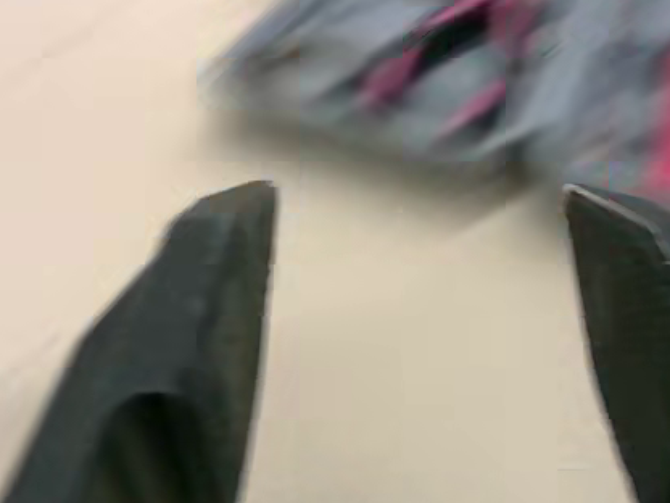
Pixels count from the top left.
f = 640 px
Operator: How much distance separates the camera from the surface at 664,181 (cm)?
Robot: ~17.6 cm
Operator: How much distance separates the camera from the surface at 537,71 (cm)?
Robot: ~21.6 cm
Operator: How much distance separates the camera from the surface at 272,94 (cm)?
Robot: ~23.3 cm
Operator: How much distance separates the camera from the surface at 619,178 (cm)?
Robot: ~17.7 cm
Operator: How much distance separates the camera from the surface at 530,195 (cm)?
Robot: ~19.6 cm
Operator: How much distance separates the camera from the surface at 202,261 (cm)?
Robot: ~7.1 cm
